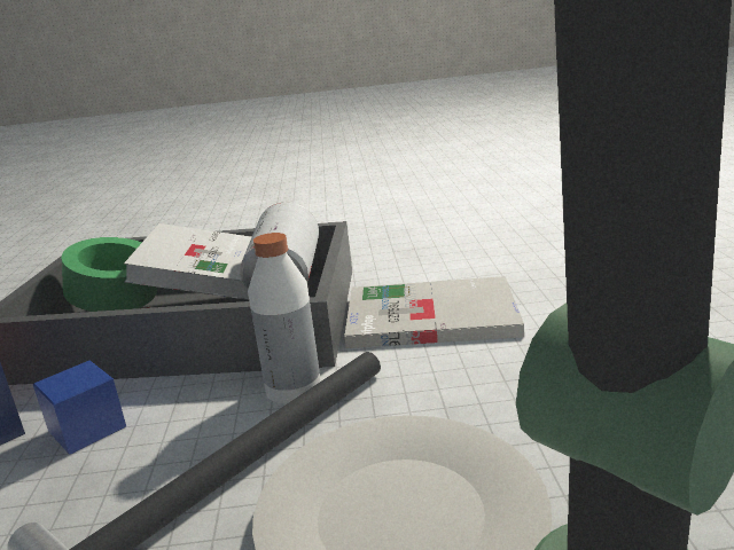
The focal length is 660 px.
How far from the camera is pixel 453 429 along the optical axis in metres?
0.544

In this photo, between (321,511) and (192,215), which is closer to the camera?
(321,511)

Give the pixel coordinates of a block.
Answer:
(79, 406)

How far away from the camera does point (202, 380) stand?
2.238 ft

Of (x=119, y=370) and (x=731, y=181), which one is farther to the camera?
(x=731, y=181)

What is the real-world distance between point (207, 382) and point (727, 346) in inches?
20.23

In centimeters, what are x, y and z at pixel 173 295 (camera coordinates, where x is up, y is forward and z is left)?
(-2.8, 89.8, 26.5)

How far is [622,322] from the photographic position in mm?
274

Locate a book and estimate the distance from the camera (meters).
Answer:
[190,261], 0.775 meters

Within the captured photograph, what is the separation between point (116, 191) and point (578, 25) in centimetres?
144.9

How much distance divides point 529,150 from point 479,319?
2.922 ft

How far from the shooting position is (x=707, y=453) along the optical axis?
280mm

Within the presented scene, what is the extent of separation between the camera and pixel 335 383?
0.609 m

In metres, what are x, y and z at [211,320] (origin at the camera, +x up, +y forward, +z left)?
(-0.046, 0.670, 0.159)

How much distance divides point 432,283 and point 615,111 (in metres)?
0.588

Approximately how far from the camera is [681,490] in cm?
27.7

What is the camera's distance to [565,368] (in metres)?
0.310

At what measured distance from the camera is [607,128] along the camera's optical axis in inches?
9.47
